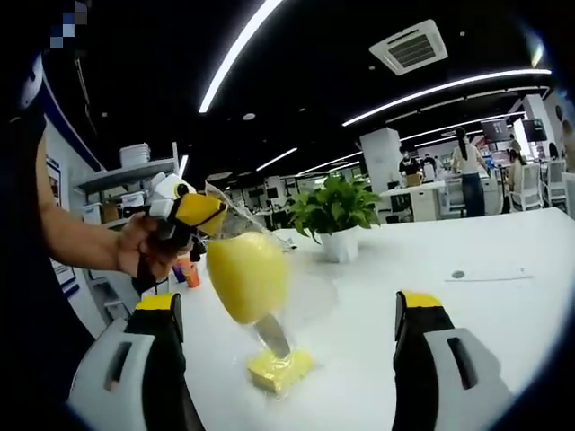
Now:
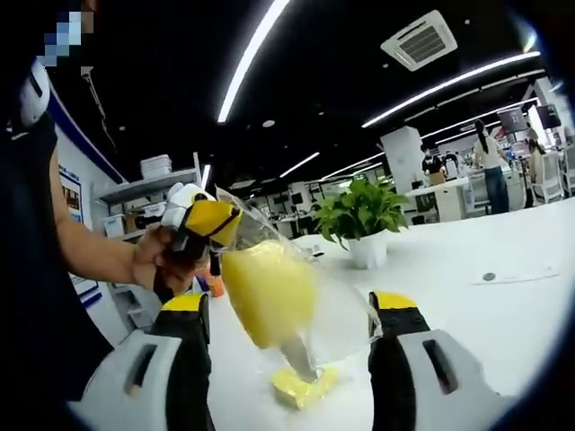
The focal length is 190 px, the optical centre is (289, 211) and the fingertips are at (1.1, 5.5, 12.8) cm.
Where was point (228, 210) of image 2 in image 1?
[216, 204]
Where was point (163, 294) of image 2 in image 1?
[144, 282]
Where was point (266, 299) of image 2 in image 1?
[249, 287]
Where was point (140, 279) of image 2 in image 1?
[124, 265]
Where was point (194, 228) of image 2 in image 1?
[184, 219]
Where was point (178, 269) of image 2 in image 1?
[162, 256]
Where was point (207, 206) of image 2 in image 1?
[196, 200]
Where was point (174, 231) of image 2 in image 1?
[163, 221]
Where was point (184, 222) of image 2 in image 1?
[174, 213]
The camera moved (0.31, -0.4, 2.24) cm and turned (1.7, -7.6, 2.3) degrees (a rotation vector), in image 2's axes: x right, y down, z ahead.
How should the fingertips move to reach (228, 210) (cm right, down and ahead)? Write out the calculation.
Same point in image 1: (216, 204)
Lens distortion: too large to triangulate
Estimated depth ≈ 13.8 cm
Right of the camera = (x − centre x) × depth ÷ focal length = (228 − 289) × 13.8 ÷ 190 = -4.4 cm
Down from the camera = (y − centre y) × depth ÷ focal length = (210 − 211) × 13.8 ÷ 190 = -0.1 cm
From the fingertips = (right, down, depth) − fingertips = (-4.4, -0.1, 13.8) − (1.1, 5.5, 12.8) = (-5.5, -5.6, 1.0) cm
Between the fingers? no
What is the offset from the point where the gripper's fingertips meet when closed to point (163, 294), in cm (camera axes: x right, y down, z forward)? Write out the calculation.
Same point in image 1: (144, 282)
Lens distortion: too large to triangulate
Estimated depth ≈ 19.8 cm
Right of the camera ≈ -17.0 cm
Down from the camera ≈ 11.2 cm
From the fingertips = (right, down, depth) − fingertips = (-17.0, 11.2, 19.8) − (1.1, 5.5, 12.8) = (-18.1, 5.7, 7.0) cm
Between the fingers? no
